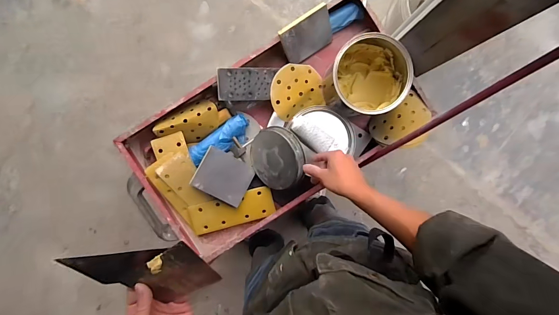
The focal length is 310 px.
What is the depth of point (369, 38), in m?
0.589
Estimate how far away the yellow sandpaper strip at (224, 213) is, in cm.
72.8
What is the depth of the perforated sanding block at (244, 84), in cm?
69.0
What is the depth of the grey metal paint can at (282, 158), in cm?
68.0
